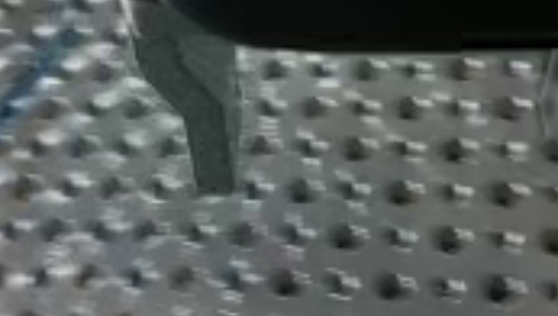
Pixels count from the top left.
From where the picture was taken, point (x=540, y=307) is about 0.244 metres away.
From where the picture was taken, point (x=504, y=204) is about 0.262 metres away.
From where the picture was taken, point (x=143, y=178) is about 0.290 metres away.
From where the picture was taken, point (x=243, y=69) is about 0.303 metres away.
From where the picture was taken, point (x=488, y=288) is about 0.250 metres away.
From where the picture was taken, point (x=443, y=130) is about 0.277 metres away.
